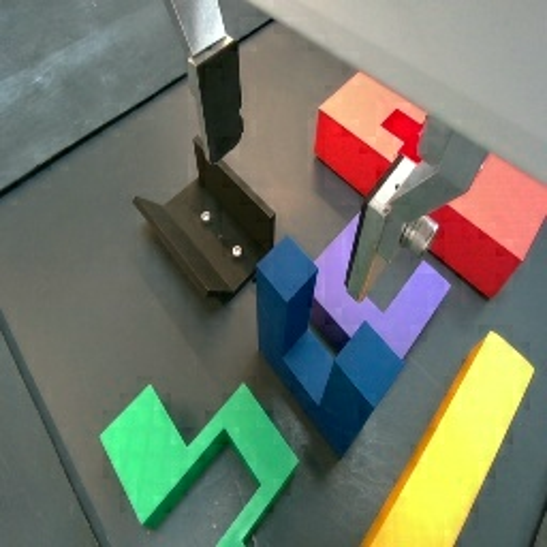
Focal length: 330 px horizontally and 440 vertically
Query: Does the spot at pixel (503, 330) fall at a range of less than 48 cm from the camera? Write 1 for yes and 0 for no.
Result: 1
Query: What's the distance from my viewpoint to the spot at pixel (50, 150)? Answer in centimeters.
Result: Around 40.3 cm.
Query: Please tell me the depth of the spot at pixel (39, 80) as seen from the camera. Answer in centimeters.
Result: Around 39.8 cm.
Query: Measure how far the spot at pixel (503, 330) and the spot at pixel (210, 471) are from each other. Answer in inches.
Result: Around 11.3 in.
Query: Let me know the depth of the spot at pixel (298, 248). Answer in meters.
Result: Around 0.231 m.
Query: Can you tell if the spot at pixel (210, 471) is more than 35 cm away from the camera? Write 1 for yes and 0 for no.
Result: 0
